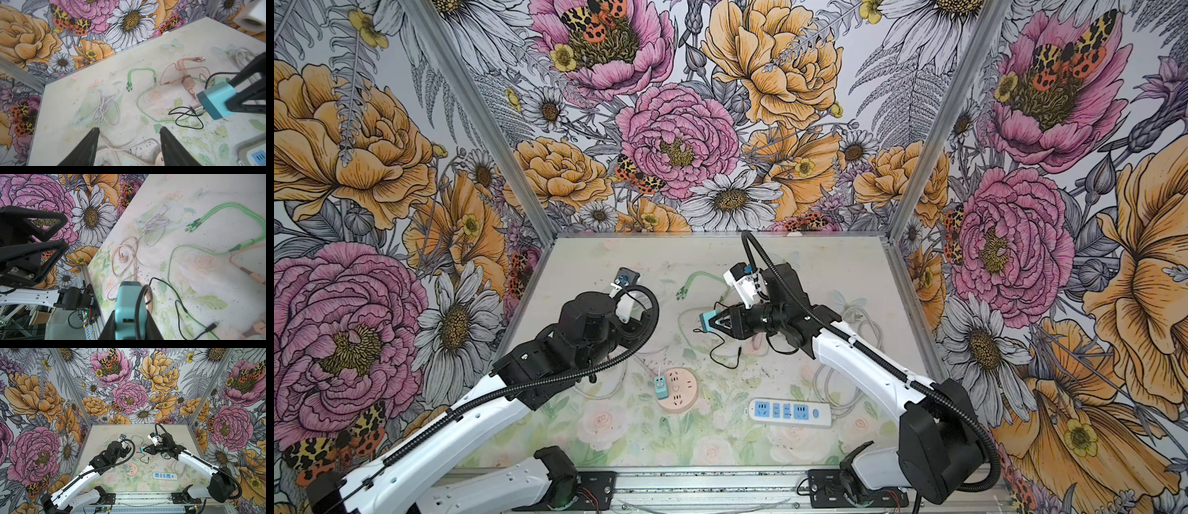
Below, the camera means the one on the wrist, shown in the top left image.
Question: How should I move — left/right, up/down — so the gripper aims at the plug at (215, 99)?
A: right: 131mm / up: 1mm
B: left: 131mm / up: 1mm
Answer: A: right: 131mm / up: 1mm

Question: gripper pushed 38mm where it points... still short of the plug at (215, 99)?
A: Yes
B: No
Answer: A: Yes

